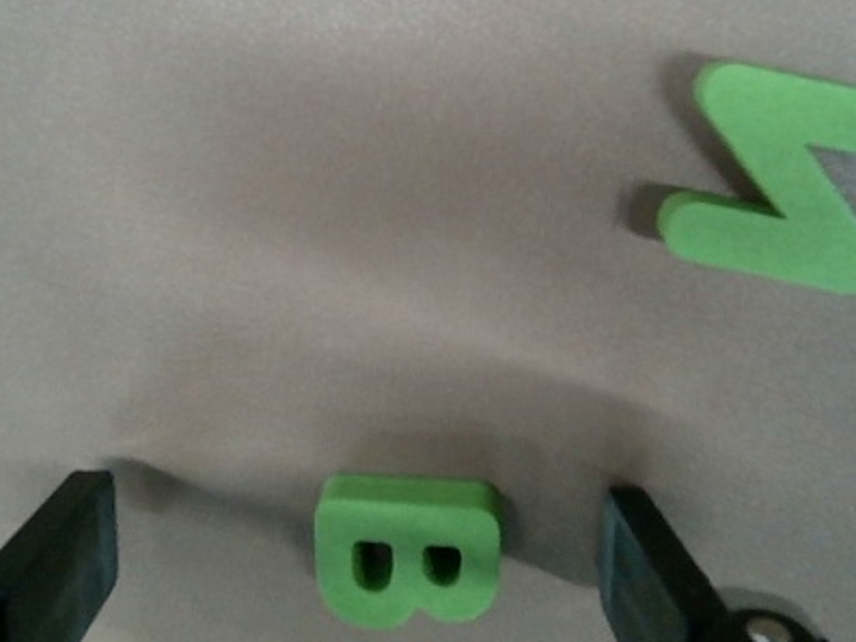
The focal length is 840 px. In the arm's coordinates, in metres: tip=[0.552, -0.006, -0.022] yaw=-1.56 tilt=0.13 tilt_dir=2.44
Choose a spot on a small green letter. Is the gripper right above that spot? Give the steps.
Small green letter: pixel (404, 543)
Spot straight below the gripper: (361, 518)
Offset right in the picture ~ 0.010 m
Offset up in the picture ~ 0.010 m (as if seen from straight overhead; perspective puts the point's pixel below the landing spot)
Picture right, in the arm's axes = (cos(yaw), sin(yaw)) = (cos(-1.56), sin(-1.56)) = (0.011, -1.000)
Picture up, in the arm's axes = (-sin(yaw), cos(yaw)) = (1.000, 0.011)
Move = offset right * picture right + offset up * picture up = 0.010 * (0.011, -1.000) + 0.010 * (1.000, 0.011) = (0.010, -0.010) m
Goal = tip + move = (0.552, -0.006) + (0.010, -0.010) = (0.562, -0.016) m
Length of the move = sqrt(0.010**2 + (-0.010)**2) = 0.014 m
Lined up (within 0.02 m)? 0.014 < 0.02, so yes
